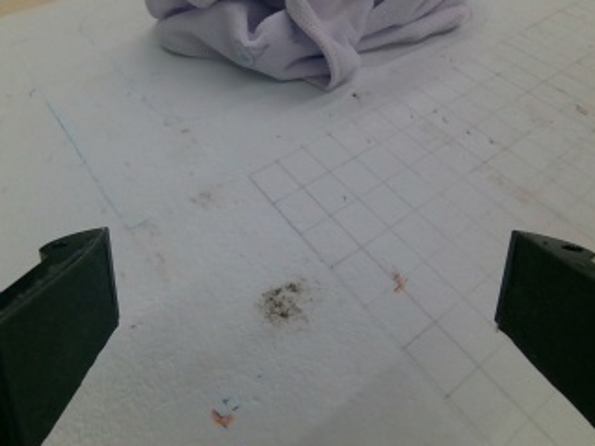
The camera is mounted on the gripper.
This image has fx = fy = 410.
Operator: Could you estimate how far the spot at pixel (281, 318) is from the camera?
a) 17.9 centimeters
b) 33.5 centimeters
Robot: a) 17.9 centimeters
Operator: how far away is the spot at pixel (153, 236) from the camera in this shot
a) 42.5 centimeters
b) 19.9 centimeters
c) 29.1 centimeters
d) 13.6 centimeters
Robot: b) 19.9 centimeters
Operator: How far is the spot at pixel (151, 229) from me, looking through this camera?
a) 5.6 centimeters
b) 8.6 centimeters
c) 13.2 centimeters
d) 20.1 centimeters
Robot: d) 20.1 centimeters
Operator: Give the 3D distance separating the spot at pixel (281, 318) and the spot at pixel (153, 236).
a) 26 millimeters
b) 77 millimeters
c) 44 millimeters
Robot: b) 77 millimeters
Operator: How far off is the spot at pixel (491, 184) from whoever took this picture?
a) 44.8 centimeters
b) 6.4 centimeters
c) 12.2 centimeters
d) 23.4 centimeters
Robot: d) 23.4 centimeters
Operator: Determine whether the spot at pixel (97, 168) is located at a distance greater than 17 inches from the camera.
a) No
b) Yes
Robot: a) No
